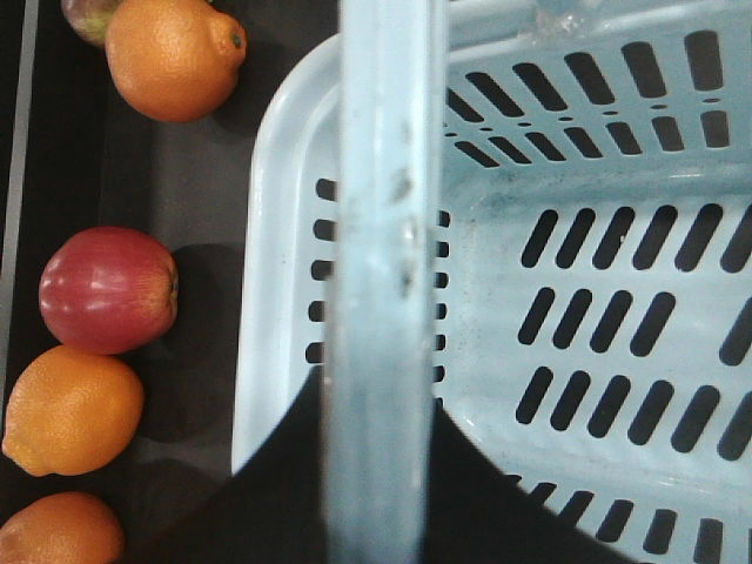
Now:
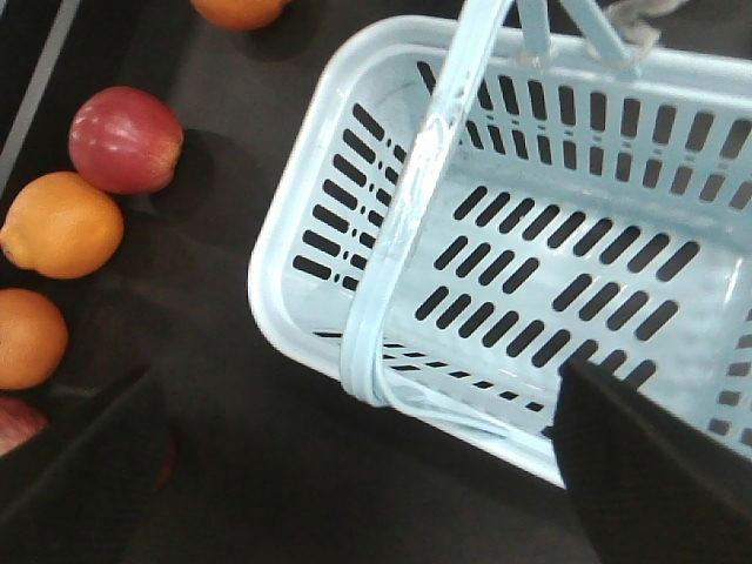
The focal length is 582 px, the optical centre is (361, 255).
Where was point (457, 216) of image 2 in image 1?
[528, 263]
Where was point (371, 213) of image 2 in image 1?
hidden
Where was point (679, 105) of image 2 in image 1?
out of view
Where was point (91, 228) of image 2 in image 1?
[100, 405]
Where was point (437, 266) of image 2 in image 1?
[523, 340]
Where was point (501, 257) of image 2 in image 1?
[612, 304]
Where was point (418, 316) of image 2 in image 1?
[522, 419]
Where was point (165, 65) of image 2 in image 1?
[138, 183]
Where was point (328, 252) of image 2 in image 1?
hidden
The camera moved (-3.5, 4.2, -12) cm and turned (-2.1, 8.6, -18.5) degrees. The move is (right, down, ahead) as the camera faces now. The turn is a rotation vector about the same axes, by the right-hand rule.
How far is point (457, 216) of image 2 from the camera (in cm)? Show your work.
Match in image 1: (528, 263)
Lens distortion: small
With the camera's turn undone = (528, 263) rotated by (2.1, -8.6, 18.5) degrees = (431, 279)
Parallax in y = 279 − 216 = 63 px
Pixels from centre = 279 − 255 = 24 px
Depth = (focal length × move down − pixels from centre × move ahead) / parallax = (582 × 4.2 − 24 × (-12)) / 63 = (2444.4 − (-288)) / 63 = 2732.4 / 63 = 43.4 cm
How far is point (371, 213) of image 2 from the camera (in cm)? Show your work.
Match in image 1: hidden, so can't triangulate
Estimated depth ≈ 40.1 cm
